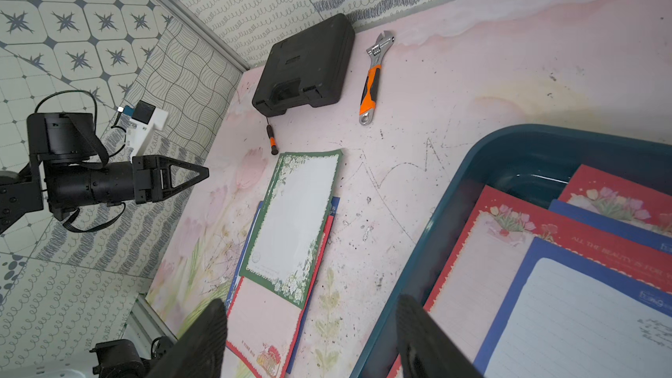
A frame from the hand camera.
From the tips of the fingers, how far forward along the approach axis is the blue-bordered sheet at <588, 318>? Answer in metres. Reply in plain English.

The gripper's remaining advance to be level with the blue-bordered sheet at <588, 318> is 0.08 m.

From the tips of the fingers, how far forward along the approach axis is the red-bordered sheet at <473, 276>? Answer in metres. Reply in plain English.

The gripper's remaining advance to be level with the red-bordered sheet at <473, 276> is 0.14 m.

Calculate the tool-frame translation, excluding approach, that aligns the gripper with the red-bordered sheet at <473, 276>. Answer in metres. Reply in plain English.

The alignment correction needed for the red-bordered sheet at <473, 276> in the tool frame is 0.18 m right and 0.14 m down.

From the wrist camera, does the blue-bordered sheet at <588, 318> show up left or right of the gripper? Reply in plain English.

In this image, the blue-bordered sheet at <588, 318> sits on the gripper's right.

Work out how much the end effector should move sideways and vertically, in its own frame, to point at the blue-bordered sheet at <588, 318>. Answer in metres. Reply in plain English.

The alignment correction needed for the blue-bordered sheet at <588, 318> in the gripper's frame is 0.24 m right and 0.12 m down.

